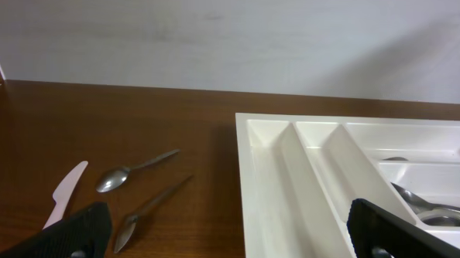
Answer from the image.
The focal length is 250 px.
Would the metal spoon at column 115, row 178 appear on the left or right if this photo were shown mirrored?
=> Right.
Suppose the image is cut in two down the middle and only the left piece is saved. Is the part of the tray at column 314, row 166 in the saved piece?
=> No.
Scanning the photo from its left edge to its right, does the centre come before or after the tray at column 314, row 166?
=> Before.
